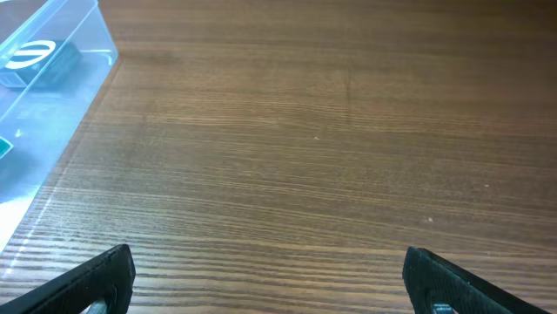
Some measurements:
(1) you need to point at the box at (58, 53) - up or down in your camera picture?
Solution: up
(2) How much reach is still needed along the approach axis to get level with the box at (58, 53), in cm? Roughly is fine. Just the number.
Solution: 20
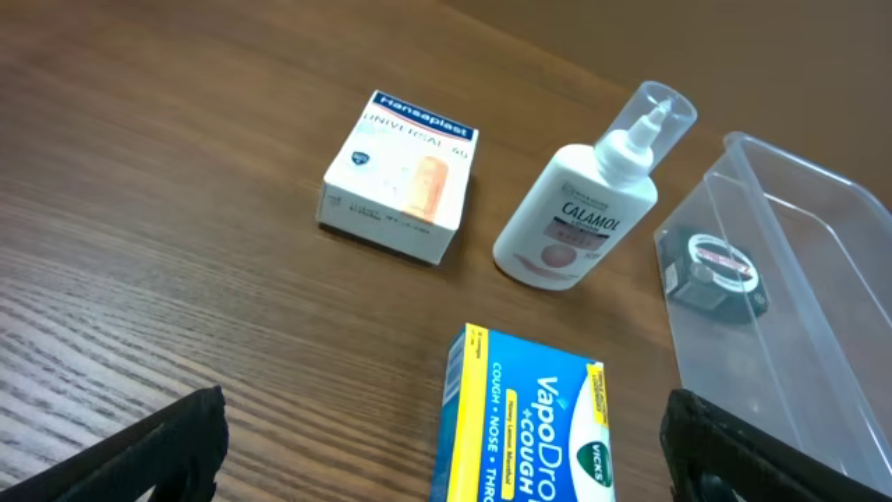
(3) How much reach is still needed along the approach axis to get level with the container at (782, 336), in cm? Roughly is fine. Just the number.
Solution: 11
